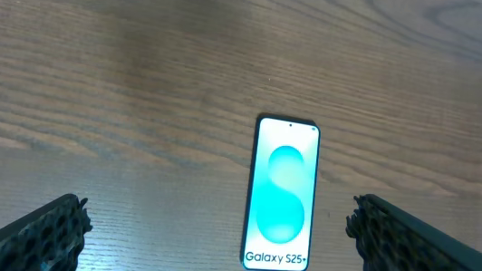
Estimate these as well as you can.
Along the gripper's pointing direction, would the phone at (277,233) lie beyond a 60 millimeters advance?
Yes
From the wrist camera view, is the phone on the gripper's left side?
No
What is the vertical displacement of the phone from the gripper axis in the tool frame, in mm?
down by 178
